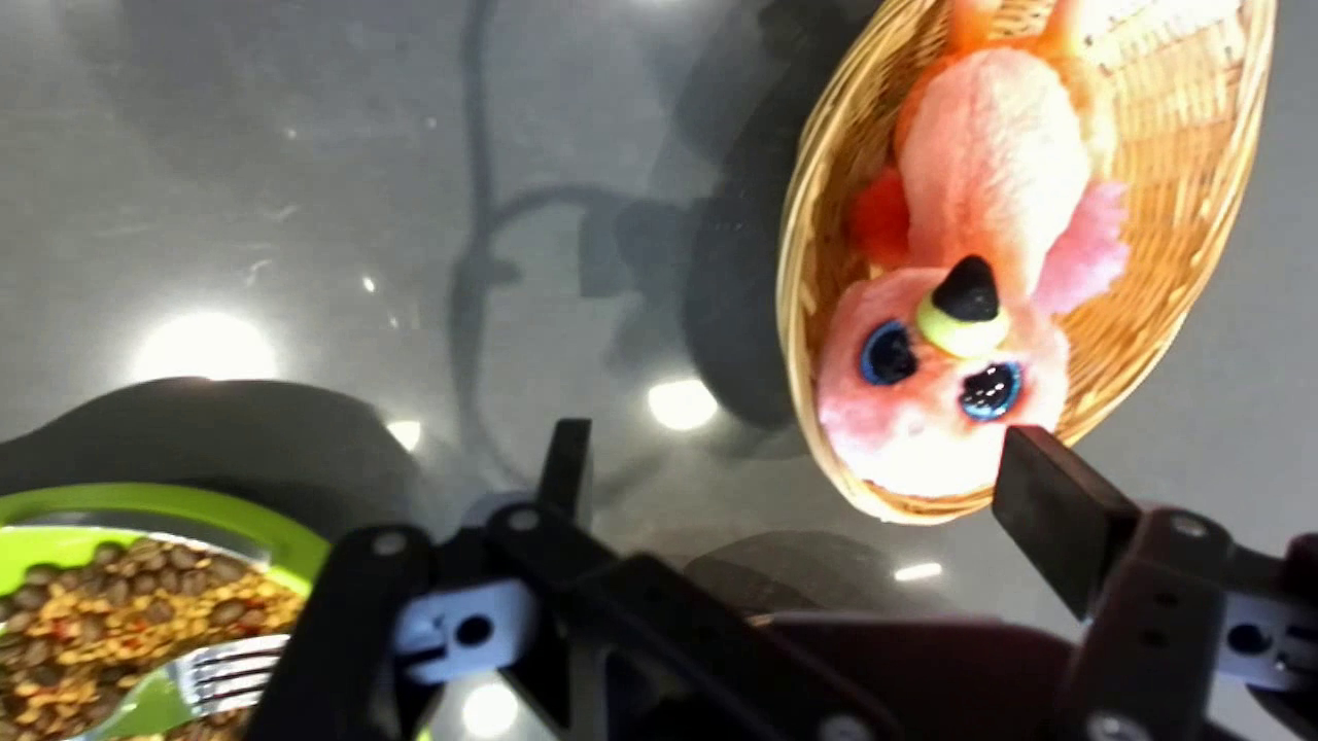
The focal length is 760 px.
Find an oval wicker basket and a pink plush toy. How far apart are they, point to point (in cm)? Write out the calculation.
Oval wicker basket: pixel (1182, 49), depth ≈ 28.6 cm
Pink plush toy: pixel (985, 214), depth ≈ 24.5 cm
Difference across the image ≈ 11.6 cm
Depth difference = 28.6 − 24.5 = 4.1 cm
Total distance = √(difference across the image² + depth difference²) = √(11.6² + 4.1²) = 12.3 cm
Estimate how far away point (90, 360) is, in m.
0.256
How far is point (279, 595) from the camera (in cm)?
27.1
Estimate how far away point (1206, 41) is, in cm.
28.0
